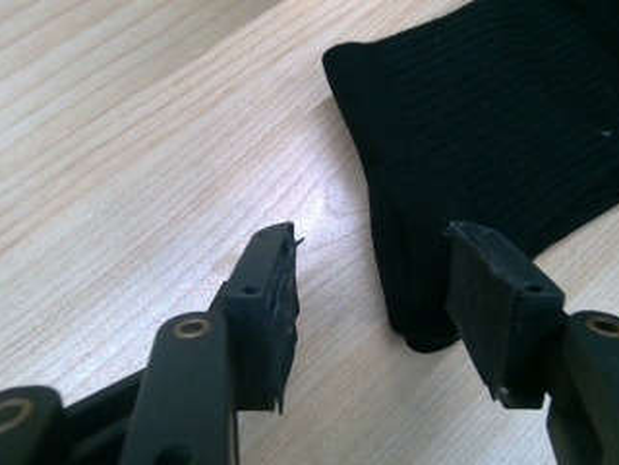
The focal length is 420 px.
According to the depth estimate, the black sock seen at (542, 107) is 14.0 cm from the camera.
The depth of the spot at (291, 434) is 12.4 cm.
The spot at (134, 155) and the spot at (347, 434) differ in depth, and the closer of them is the spot at (347, 434).
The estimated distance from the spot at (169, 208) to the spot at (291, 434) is 8.1 cm.
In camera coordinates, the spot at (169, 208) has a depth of 14.2 cm.
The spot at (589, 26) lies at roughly 15.5 cm from the camera.
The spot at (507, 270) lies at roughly 7.5 cm from the camera.
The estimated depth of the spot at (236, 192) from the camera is 14.3 cm.
